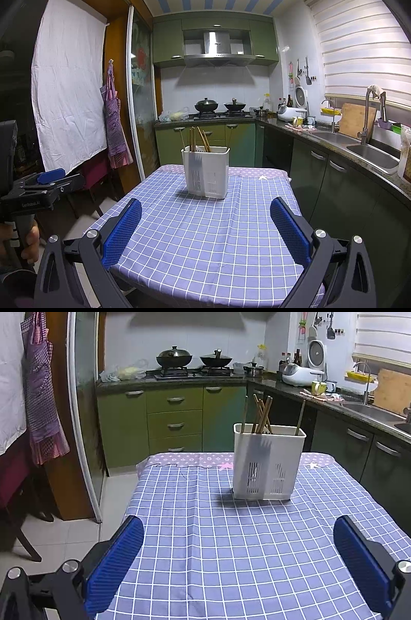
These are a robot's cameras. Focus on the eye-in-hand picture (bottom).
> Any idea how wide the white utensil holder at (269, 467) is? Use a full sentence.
The breadth of the white utensil holder at (269, 467) is about 5.4 inches.
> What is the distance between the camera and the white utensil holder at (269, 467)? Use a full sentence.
The camera depth at the white utensil holder at (269, 467) is 18.7 inches.
